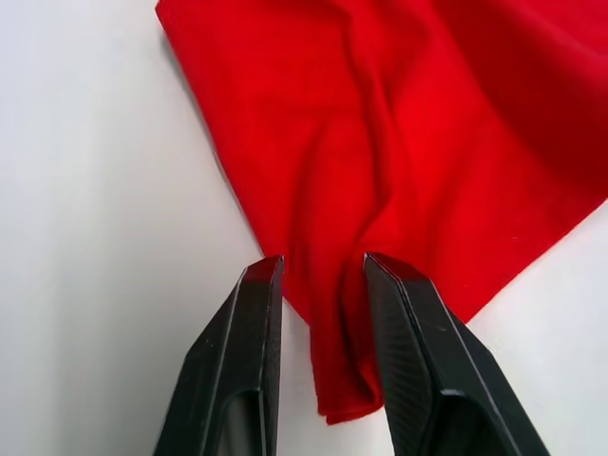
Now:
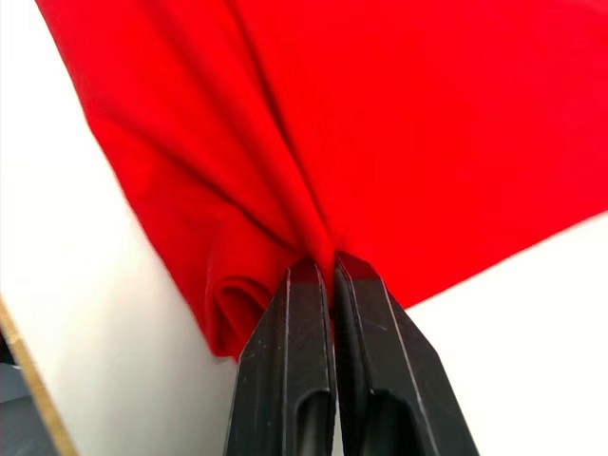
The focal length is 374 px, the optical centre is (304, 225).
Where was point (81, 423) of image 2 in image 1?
out of view
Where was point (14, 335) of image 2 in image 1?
out of view
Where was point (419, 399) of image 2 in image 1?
on the gripper
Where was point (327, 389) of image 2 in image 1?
on the gripper
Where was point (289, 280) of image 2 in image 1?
on the gripper
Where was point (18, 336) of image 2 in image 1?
out of view
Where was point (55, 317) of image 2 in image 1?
out of view
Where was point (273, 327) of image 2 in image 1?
on the gripper
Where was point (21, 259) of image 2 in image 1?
out of view
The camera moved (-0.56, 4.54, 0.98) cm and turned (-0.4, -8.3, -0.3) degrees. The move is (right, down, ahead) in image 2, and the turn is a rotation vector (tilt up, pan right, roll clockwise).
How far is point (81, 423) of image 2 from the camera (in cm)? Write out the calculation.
In image 1: out of view, so can't triangulate
Depth by eye ≈ 9.6 cm
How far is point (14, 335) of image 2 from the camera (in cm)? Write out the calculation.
In image 1: out of view, so can't triangulate
Depth by eye ≈ 10.2 cm
